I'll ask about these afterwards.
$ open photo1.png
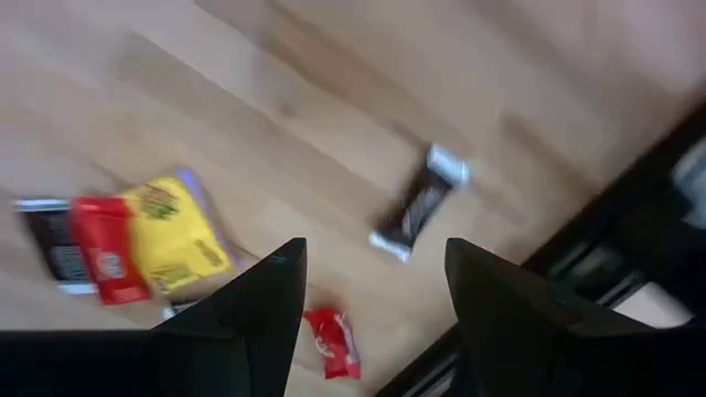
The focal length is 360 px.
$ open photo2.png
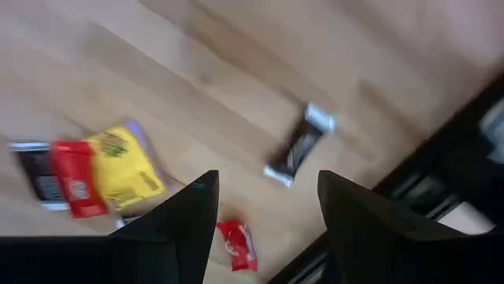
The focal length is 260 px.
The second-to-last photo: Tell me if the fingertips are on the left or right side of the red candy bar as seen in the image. right
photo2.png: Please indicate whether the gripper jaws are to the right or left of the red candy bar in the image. right
